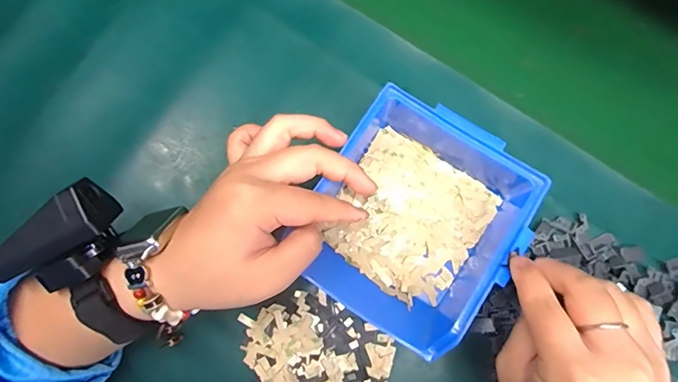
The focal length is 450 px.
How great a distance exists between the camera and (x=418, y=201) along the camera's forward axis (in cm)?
32.7

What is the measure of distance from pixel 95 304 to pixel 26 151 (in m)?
0.176

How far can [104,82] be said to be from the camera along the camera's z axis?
1.212 ft

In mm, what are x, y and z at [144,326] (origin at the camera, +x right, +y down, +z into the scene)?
(-116, 81, 267)

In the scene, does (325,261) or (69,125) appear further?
(69,125)

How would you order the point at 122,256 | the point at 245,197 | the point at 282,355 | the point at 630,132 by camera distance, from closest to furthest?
1. the point at 245,197
2. the point at 122,256
3. the point at 282,355
4. the point at 630,132

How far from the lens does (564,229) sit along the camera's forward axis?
1.068ft

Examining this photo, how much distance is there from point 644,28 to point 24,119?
51.4cm

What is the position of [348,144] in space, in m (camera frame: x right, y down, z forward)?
(0.006, -0.029, 0.282)

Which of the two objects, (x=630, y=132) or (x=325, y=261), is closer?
(x=325, y=261)

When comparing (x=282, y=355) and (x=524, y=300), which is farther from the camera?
(x=282, y=355)

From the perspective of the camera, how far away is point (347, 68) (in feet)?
1.180

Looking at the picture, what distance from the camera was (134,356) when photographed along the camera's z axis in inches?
12.63

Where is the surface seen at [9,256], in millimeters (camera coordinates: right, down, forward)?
(-180, 36, 244)

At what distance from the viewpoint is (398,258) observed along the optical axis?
326mm

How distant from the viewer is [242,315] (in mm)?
328

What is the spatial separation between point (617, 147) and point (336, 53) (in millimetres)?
236

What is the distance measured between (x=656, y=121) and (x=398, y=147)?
0.680 ft

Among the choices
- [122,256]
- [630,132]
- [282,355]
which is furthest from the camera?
[630,132]

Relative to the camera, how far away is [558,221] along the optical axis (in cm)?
33.0

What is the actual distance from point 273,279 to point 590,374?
0.158 meters

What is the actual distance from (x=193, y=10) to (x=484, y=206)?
286 millimetres

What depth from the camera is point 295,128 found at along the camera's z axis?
0.891 ft
